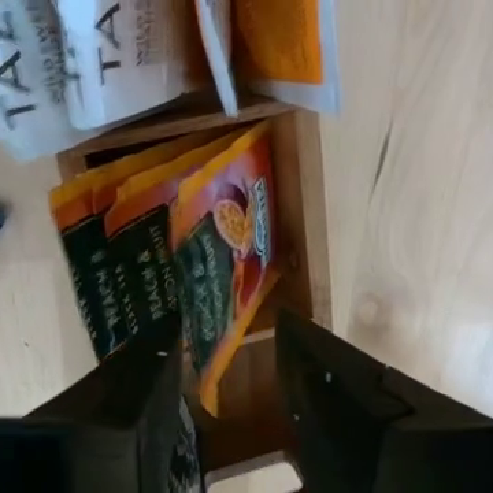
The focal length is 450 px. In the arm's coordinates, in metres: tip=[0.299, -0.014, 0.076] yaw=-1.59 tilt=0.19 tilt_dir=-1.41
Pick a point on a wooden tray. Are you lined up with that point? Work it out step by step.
Wooden tray: pixel (295, 206)
Going straight down, the gripper lands at: (181, 237)
Offset right in the picture ≈ 0.030 m
Offset up in the picture ≈ 0.022 m
Picture right, in the arm's axes = (cos(yaw), sin(yaw)) = (cos(-1.59), sin(-1.59)) = (-0.019, -1.000)
Picture up, in the arm's axes = (-sin(yaw), cos(yaw)) = (1.000, -0.019)
Move = offset right · picture right + offset up · picture up = 0.030 · (-0.019, -1.000) + 0.022 · (1.000, -0.019) = (0.021, -0.030) m
New position = tip + move = (0.299, -0.014) + (0.021, -0.030) = (0.320, -0.044) m
Distance to move = √(0.021² + (-0.030)²) = 0.037 m
Lined up (within 0.02 m)? 0.037 ≥ 0.02, so no
